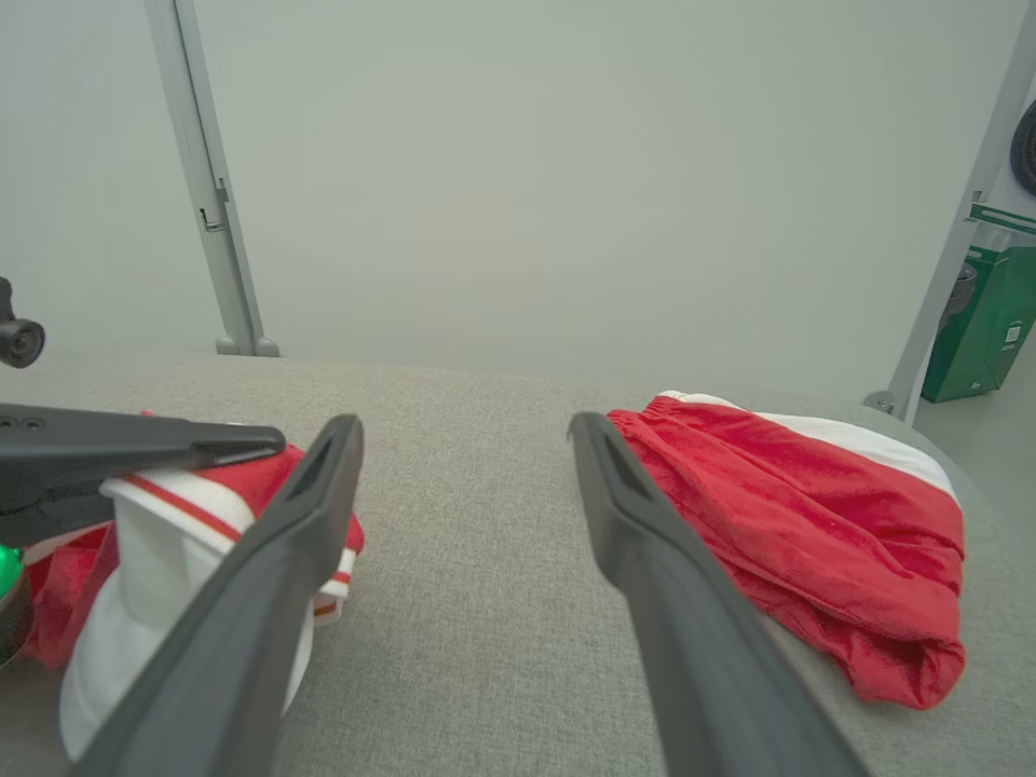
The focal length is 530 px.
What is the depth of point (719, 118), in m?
0.563
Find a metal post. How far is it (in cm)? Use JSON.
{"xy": [207, 183], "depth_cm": 75.4}
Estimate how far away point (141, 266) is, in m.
0.841
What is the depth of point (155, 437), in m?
0.152
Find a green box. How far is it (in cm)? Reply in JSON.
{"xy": [987, 308], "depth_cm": 101.9}
